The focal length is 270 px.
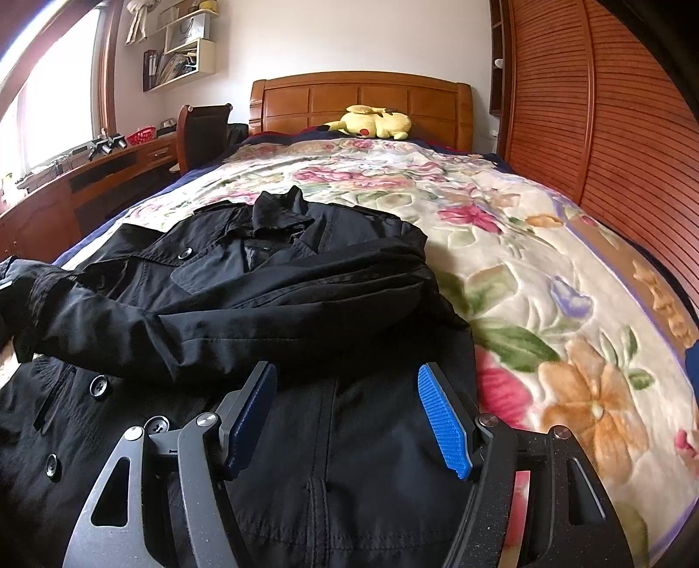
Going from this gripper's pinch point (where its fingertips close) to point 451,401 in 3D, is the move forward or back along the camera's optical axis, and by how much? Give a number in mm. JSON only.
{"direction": "back", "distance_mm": 47}

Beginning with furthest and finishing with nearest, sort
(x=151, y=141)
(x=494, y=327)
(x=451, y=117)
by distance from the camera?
(x=451, y=117), (x=151, y=141), (x=494, y=327)

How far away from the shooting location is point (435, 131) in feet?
4.373

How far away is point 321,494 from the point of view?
0.366 feet

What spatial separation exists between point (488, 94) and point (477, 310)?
5.999 feet

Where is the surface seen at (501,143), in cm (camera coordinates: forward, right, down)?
(108.2, 82.9, -81.3)

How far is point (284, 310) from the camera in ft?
0.589

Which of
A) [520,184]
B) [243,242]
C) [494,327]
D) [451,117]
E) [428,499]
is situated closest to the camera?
[428,499]

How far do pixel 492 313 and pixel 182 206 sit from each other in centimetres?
69.2

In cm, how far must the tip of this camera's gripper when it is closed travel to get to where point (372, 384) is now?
5.4

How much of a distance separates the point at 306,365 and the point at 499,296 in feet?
0.699

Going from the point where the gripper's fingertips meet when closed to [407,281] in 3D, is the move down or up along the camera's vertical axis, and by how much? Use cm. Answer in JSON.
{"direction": "up", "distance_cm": 4.9}

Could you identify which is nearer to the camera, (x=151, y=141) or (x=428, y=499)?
(x=428, y=499)

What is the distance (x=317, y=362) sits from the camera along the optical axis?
187mm

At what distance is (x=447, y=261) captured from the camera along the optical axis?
322 millimetres

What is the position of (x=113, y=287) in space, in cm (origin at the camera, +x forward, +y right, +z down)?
(25.9, -30.8, -1.2)

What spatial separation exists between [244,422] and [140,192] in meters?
1.683

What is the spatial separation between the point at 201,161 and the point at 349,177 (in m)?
0.837

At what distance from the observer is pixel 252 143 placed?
1.291m

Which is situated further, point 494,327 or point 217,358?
point 494,327

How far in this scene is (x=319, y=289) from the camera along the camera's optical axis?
0.202m

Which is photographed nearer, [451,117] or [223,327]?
[223,327]

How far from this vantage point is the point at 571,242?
355 millimetres

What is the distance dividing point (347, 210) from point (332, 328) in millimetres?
234

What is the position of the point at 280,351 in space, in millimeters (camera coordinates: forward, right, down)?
(173, -43, 36)

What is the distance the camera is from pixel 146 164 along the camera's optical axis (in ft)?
3.537

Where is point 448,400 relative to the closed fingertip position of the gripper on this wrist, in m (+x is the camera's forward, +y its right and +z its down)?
(-0.046, 0.034, -0.001)
